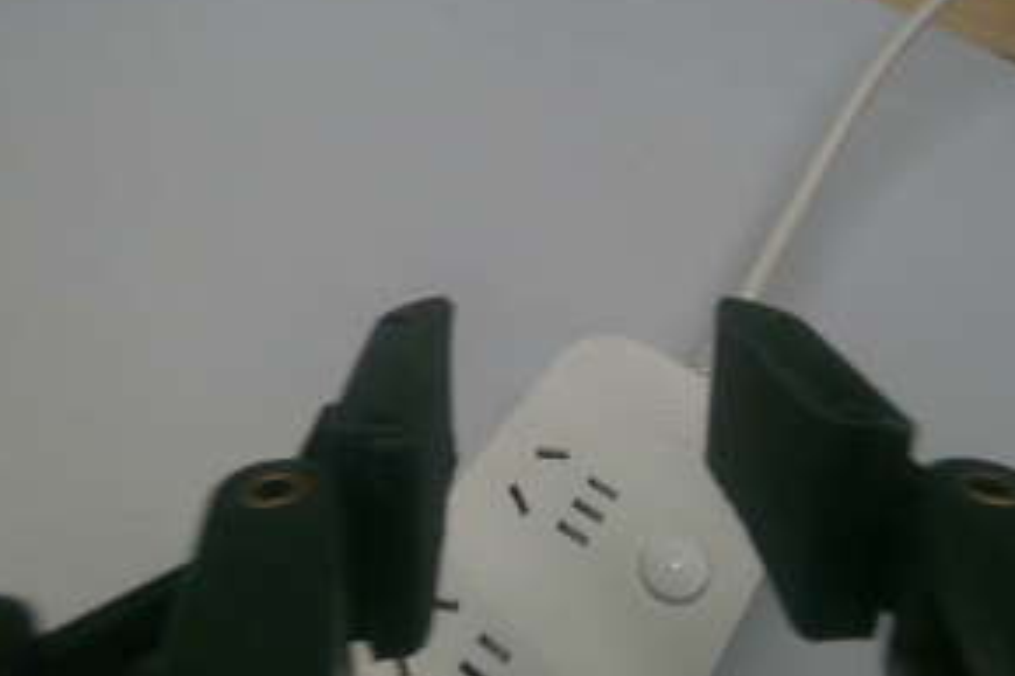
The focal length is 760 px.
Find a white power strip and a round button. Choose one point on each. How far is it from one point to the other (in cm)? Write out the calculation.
White power strip: at (600, 572), depth ≈ 16.1 cm
Round button: at (673, 558), depth ≈ 16.2 cm
Offset across the image ≈ 1.6 cm
Depth offset = 16.2 - 16.1 = 0.1 cm
Straight-line distance = √(offset across the image² + depth offset²) = √(1.6² + 0.1²) = 1.6 cm
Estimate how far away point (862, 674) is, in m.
0.179
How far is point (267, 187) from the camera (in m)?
0.269
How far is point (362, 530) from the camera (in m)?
0.074
